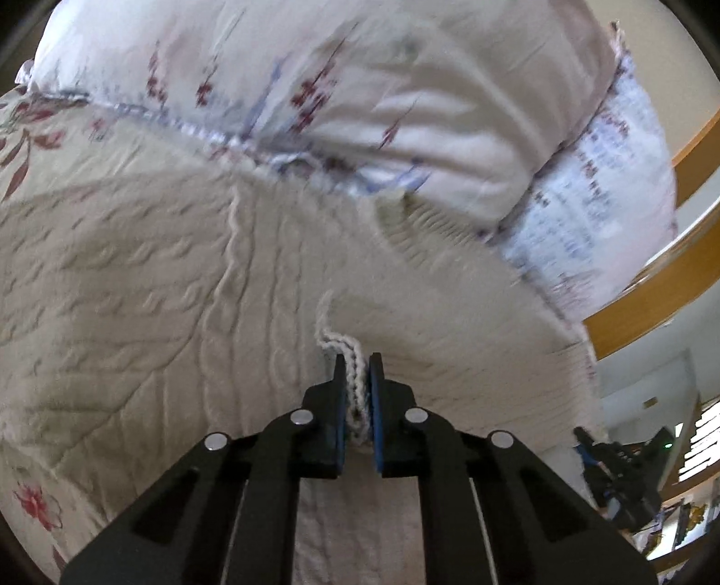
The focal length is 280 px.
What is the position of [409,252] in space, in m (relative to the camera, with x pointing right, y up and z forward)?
(0.035, 0.028, 0.191)

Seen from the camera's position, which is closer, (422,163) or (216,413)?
(216,413)

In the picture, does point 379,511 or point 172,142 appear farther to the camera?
point 172,142

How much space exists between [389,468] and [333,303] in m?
0.084

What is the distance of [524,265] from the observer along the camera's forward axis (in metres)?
0.298

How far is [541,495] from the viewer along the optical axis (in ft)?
0.143

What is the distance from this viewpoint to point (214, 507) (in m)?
0.043

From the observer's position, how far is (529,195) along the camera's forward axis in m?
0.249

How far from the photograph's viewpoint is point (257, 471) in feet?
0.176

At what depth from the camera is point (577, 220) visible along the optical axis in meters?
0.247

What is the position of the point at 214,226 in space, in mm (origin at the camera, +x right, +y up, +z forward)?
(-65, 30, 111)

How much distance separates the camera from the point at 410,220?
201mm

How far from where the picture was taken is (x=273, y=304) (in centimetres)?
11.4

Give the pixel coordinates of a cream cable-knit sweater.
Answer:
(155, 288)

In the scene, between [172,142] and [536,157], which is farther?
[536,157]

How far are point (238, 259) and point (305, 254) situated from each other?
1.42 inches

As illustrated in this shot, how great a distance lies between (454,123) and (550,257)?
234 millimetres

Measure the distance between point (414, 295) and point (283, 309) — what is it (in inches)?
3.45
